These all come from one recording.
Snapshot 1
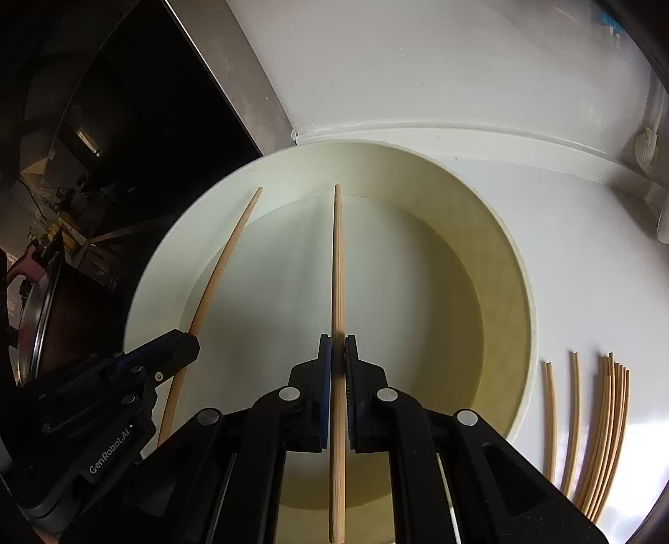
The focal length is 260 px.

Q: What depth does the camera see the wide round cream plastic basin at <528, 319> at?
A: 0.092 m or so.
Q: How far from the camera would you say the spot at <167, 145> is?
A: Estimated at 0.214 m.
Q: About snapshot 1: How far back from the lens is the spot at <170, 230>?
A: Somewhere near 0.200 m.
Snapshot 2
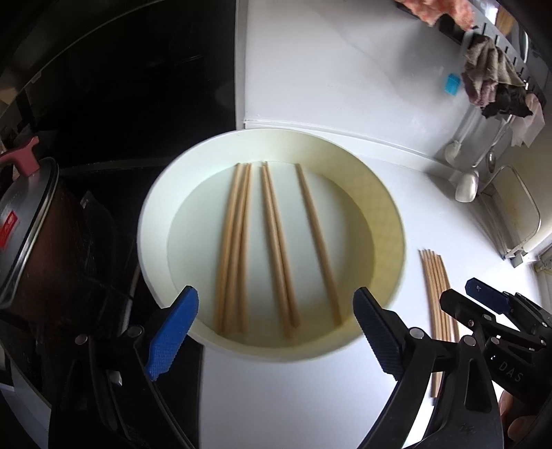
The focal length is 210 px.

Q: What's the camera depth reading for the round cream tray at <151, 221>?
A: 0.198 m.
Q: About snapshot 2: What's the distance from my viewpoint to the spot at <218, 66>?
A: Approximately 0.207 m.
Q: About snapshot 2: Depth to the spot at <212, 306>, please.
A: 0.200 m, roughly.
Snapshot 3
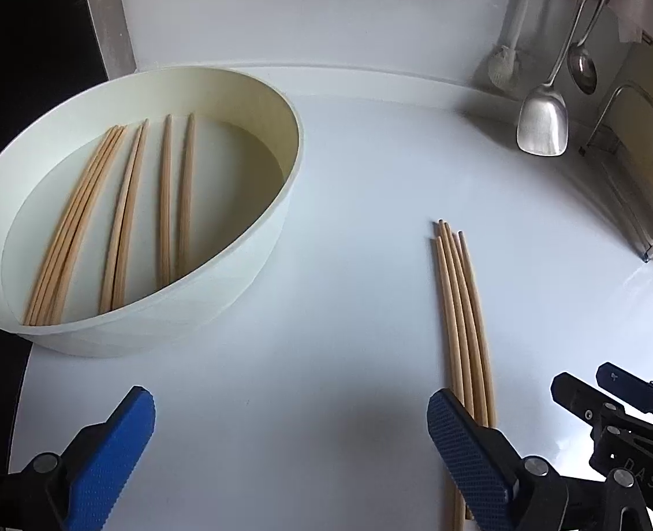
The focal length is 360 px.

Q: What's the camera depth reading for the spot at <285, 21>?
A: The spot at <285, 21> sits about 0.347 m away.
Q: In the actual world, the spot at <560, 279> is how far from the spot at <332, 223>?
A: It comes to 0.228 m.
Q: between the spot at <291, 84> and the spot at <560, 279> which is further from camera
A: The spot at <291, 84> lies farther out.
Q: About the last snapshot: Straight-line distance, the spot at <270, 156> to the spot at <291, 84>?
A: 0.174 m or so.
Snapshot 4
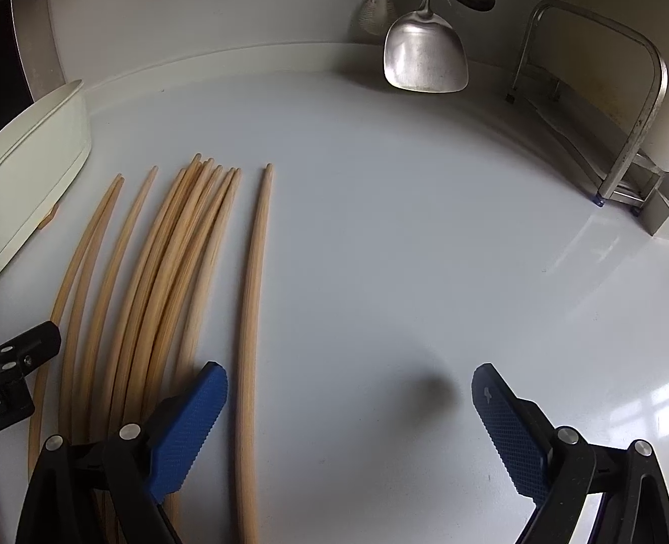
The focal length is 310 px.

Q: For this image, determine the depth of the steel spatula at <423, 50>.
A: 0.247 m or so.
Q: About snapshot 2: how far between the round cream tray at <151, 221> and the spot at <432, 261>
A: Around 0.403 m, point to point.
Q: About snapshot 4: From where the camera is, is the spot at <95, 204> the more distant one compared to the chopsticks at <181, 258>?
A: yes
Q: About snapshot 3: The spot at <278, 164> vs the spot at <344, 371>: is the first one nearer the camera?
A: no
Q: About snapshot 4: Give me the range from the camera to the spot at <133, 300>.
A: Its depth is about 0.131 m.
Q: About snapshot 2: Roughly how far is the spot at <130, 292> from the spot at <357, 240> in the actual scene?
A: Roughly 0.299 m.
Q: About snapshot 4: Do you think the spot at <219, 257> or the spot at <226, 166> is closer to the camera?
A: Going with the spot at <219, 257>.
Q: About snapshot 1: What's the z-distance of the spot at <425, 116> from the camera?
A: It's about 0.226 m away.
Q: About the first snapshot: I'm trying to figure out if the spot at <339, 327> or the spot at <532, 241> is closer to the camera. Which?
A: Pretty sure it's the spot at <339, 327>.
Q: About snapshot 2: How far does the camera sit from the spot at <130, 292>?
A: The depth is 0.215 m.
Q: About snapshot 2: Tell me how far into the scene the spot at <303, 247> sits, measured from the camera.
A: 0.248 m.
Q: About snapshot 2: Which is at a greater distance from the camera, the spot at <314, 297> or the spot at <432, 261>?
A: The farther one is the spot at <432, 261>.
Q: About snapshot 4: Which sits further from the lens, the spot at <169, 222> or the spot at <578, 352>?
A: The spot at <169, 222>.
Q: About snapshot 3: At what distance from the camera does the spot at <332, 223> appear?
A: The depth is 0.293 m.
